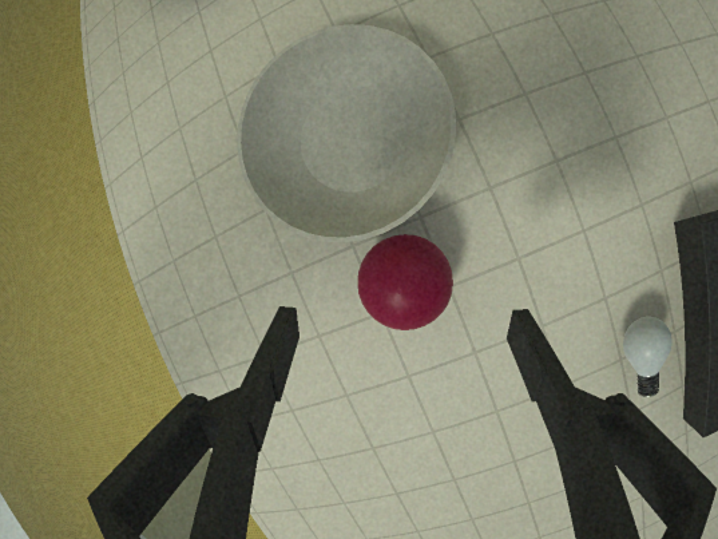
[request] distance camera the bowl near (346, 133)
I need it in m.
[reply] 0.246
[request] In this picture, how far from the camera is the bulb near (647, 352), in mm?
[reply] 188
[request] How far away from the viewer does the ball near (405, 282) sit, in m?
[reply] 0.197
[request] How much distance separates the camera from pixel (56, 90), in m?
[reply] 1.173
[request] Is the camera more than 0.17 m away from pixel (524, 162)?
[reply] yes
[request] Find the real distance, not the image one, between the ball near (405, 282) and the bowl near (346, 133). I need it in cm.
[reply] 11.5
